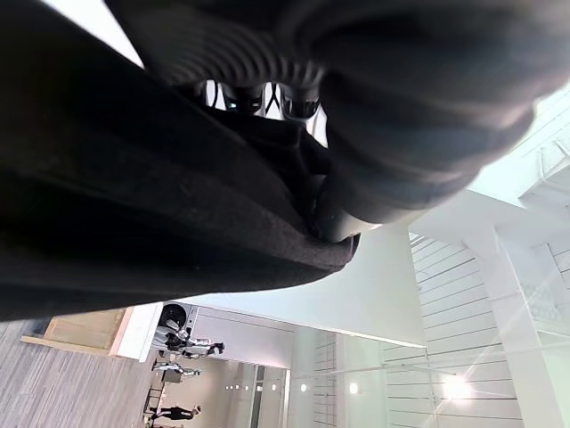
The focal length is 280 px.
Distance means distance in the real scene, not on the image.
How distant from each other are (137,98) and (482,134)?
107mm

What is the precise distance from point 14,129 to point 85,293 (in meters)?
0.095

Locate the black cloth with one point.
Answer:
(134, 204)

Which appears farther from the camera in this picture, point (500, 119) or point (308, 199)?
point (308, 199)

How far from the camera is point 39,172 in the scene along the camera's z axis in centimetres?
8.3

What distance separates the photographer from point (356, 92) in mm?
84

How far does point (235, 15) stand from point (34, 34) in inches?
2.35

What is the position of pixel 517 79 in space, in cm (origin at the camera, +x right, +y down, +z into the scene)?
(5.8, -3.9, 7.1)

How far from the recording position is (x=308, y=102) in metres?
0.177

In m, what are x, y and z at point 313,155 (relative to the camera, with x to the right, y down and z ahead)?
(0.013, -0.042, 0.157)

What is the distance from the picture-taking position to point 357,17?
2.97 inches

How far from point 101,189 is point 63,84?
0.033 metres

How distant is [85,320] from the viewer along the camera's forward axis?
4.626 feet

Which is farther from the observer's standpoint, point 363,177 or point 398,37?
point 363,177

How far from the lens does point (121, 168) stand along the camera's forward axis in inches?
3.61

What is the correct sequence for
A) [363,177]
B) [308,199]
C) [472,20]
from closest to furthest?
[472,20]
[363,177]
[308,199]

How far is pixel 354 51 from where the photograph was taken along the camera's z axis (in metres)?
0.078

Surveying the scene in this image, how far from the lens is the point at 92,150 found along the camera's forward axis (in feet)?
0.287
